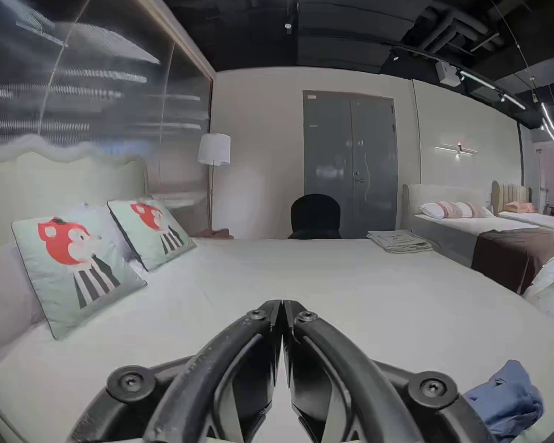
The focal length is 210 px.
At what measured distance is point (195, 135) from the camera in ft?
7.704

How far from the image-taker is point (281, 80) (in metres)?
2.572

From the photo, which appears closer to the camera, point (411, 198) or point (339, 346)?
point (339, 346)

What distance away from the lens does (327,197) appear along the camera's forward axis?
2001 millimetres

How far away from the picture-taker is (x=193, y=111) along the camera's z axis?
2.202 m

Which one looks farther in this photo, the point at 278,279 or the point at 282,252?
the point at 282,252

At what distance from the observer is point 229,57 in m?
2.549

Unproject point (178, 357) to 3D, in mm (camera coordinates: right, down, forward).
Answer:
(-214, 290, 348)

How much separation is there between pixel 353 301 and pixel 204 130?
2808mm

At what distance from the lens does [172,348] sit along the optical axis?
0.371m

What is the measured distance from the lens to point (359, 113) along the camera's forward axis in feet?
8.506

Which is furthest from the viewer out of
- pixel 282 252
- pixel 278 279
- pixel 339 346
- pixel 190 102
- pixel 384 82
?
pixel 384 82

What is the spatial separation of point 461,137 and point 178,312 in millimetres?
4408

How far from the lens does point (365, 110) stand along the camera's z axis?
2.578 metres

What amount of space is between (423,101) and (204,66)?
3432mm

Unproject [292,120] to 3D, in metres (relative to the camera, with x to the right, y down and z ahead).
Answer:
(0.211, -1.413, 2.665)

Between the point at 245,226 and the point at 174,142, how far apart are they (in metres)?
1.470

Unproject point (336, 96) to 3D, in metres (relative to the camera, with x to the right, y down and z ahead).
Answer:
(0.851, -1.830, 2.572)

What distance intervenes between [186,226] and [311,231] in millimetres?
1370

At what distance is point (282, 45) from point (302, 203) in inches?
103.76

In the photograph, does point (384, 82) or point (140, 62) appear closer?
point (140, 62)

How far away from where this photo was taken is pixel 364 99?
2.548m

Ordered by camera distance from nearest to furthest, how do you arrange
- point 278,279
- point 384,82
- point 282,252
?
1. point 278,279
2. point 282,252
3. point 384,82
